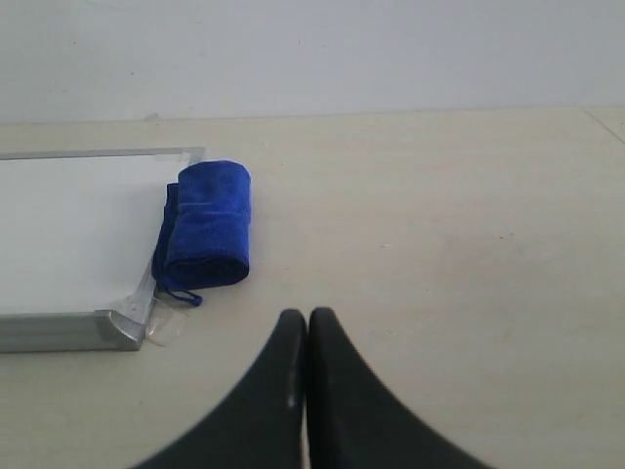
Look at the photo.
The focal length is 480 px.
For the log: distance between the blue cloth near 207,227 and the point at 412,386, in centimeters? Return JSON. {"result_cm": 20.0}
Assess if the point at 193,312 is at a larger distance from the camera than the point at 607,239. Return JSON. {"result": false}
Which one is deeper in the image, the point at 412,386 or the blue cloth near 207,227? Return JSON. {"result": "blue cloth near 207,227"}
How far from the camera would you say the point at 524,55 is, in centimeters? Return JSON. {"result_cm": 62.3}
Estimate depth: the point at 369,84. [centimeters] Return JSON. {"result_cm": 64.3}
Relative to the camera, is the point at 360,310 farther off than the point at 326,340? Return JSON. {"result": true}
